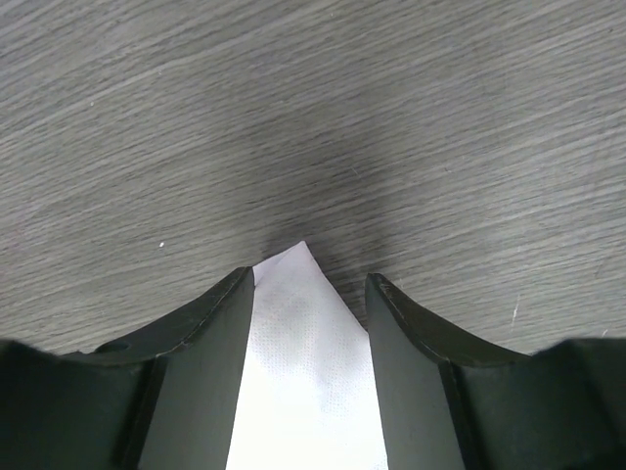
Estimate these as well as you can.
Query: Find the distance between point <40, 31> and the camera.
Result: ~152 mm
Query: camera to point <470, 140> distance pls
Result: ~137 mm
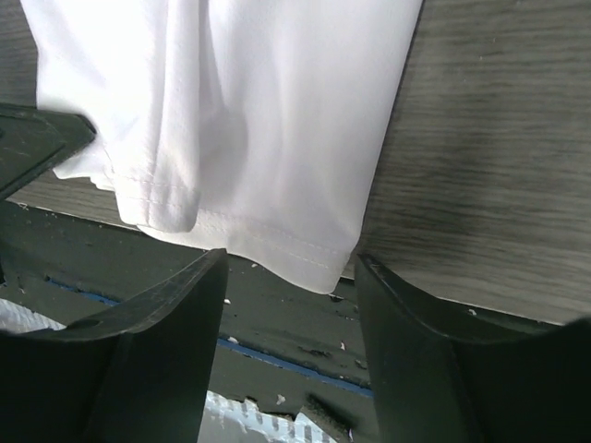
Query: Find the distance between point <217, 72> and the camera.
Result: ~129 mm
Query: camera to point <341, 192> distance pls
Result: ~134 mm
